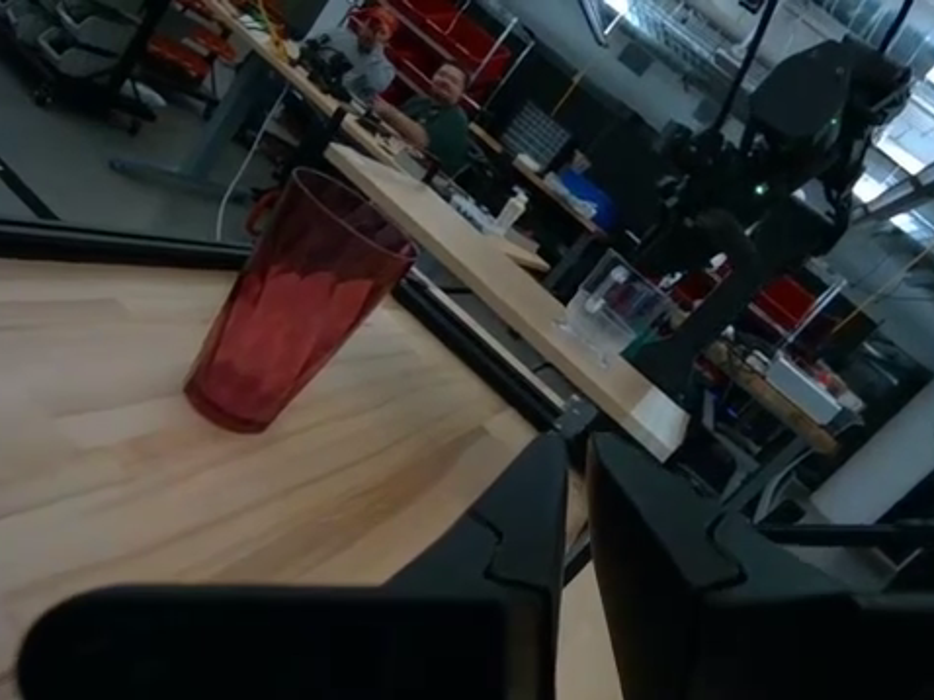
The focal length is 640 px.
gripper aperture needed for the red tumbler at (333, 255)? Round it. 7 cm
